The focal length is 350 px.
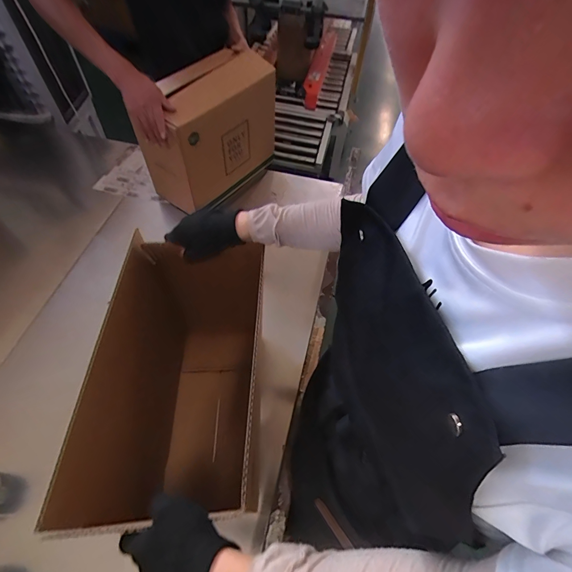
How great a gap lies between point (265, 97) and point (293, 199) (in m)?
0.346

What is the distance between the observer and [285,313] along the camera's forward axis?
3.409 feet

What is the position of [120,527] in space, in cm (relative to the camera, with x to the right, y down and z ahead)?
(-16.2, 23.6, 34.0)

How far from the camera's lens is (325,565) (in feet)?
0.948

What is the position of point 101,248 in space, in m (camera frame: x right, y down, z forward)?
(-0.584, -0.119, 1.098)

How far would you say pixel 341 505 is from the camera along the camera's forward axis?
0.419m

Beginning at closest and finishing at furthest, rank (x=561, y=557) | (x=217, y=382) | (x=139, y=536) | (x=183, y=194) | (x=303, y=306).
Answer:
(x=561, y=557)
(x=139, y=536)
(x=217, y=382)
(x=303, y=306)
(x=183, y=194)

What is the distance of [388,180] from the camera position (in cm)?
27.8

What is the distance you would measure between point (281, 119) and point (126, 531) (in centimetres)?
202.6

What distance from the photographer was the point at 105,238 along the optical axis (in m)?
1.116

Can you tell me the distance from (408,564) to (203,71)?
1204 mm

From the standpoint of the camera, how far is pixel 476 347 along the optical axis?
7.64 inches

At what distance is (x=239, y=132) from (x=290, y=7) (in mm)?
1385

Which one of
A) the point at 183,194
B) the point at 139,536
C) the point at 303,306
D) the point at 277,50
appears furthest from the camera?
the point at 277,50

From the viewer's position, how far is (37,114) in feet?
5.321

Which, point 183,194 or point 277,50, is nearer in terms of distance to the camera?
point 183,194

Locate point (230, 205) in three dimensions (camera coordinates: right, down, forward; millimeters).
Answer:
(-208, -297, 1287)

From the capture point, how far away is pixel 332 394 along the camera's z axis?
0.440m

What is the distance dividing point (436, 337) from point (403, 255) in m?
0.071

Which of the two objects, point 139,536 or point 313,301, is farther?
point 313,301

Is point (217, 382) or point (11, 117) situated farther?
point (11, 117)

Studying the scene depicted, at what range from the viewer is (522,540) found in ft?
0.643

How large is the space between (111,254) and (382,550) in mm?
1080
